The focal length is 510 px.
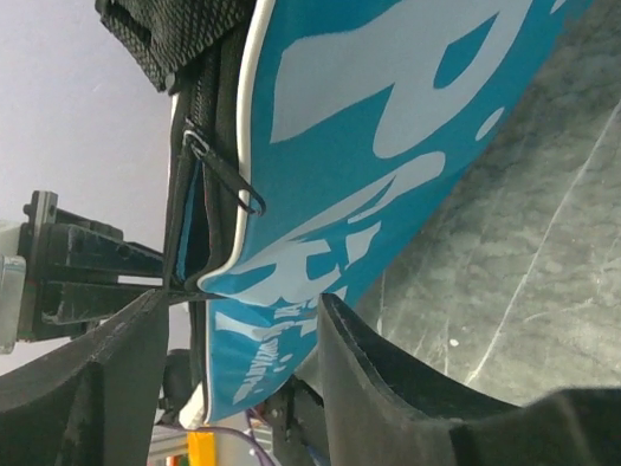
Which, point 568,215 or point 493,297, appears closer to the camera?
point 568,215

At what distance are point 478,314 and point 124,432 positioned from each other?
0.290 metres

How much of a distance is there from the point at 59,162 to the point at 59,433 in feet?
2.705

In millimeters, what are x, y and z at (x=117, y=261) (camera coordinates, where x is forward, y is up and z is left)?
(284, -17, 111)

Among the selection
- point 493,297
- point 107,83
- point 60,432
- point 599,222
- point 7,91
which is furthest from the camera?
point 107,83

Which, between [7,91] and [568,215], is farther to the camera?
[7,91]

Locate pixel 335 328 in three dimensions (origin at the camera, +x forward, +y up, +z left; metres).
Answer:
(0.111, -0.020, -0.005)

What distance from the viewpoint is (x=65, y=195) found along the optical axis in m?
0.803

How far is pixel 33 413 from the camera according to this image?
60mm

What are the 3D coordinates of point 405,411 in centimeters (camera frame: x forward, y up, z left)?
(6.3, -2.2, -1.1)

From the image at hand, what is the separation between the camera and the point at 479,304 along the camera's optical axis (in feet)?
1.135

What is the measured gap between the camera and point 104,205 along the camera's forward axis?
2.742 feet

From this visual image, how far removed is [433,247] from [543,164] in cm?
10.5

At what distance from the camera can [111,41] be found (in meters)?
0.796

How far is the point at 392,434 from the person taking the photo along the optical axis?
6.4 centimetres

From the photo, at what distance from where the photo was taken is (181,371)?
611 mm

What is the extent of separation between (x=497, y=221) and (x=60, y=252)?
256 millimetres

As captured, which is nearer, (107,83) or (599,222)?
(599,222)

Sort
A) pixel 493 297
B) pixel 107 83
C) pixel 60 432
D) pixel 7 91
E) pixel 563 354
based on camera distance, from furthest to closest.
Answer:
pixel 107 83
pixel 7 91
pixel 493 297
pixel 563 354
pixel 60 432

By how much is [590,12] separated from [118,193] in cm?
74.0

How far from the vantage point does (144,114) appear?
2.756 feet

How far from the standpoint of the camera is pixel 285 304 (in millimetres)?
346

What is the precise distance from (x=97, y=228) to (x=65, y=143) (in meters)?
0.561
